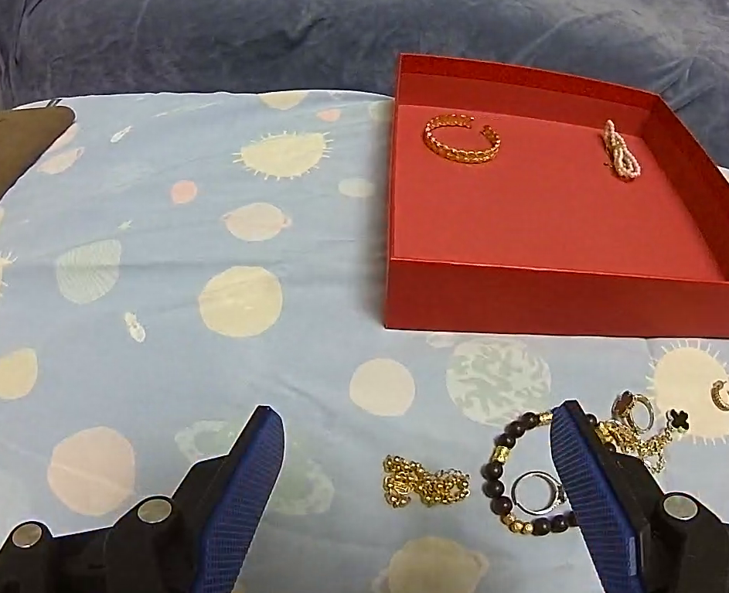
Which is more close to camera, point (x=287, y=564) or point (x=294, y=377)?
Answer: point (x=287, y=564)
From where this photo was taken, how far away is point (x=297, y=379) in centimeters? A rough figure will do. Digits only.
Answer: 22
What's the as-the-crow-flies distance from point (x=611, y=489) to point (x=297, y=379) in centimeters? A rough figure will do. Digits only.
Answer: 16
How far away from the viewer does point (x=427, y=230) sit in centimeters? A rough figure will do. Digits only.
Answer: 29
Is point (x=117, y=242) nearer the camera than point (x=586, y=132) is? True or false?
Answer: true
